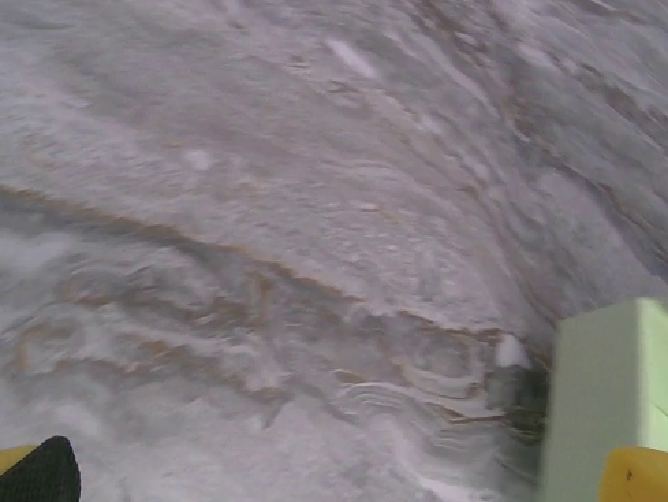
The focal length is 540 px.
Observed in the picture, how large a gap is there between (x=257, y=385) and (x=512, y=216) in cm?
18.1

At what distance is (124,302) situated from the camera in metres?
0.20

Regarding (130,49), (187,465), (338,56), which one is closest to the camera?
(187,465)

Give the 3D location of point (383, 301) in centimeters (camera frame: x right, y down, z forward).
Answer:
(2.3, 2.4, 25.1)

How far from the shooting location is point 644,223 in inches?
14.26

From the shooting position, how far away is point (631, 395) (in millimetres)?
207

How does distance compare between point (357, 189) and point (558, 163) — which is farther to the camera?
point (558, 163)

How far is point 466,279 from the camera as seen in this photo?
0.28m

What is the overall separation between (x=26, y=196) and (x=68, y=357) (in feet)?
0.21

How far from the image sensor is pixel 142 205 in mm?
218

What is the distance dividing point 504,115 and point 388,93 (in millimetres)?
85

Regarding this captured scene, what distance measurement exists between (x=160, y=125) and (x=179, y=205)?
0.128 ft

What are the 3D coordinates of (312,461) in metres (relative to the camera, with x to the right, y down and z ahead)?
(-0.009, 0.083, 0.209)

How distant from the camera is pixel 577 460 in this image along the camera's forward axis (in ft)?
0.69

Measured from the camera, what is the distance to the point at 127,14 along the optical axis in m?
0.25

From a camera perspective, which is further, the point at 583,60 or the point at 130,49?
the point at 583,60

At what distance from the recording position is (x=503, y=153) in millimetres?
326

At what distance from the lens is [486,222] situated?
29.9 cm

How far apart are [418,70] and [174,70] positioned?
5.69 inches

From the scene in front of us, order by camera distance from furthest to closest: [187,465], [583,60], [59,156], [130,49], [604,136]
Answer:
[583,60] → [604,136] → [130,49] → [59,156] → [187,465]

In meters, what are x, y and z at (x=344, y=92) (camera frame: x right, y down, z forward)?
(0.006, -0.084, 0.288)

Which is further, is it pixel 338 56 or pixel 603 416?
pixel 338 56

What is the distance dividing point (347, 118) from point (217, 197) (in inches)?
3.48
